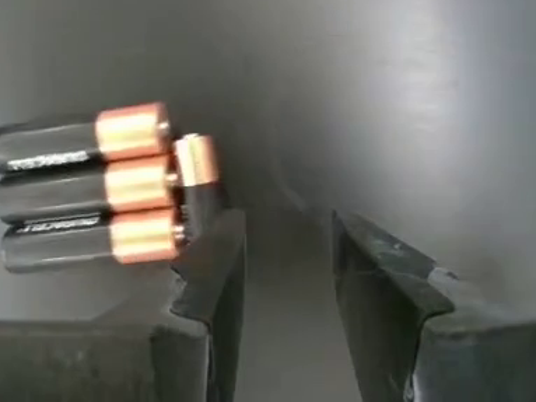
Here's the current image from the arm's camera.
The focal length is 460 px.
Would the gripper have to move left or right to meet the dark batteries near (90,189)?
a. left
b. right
a. left
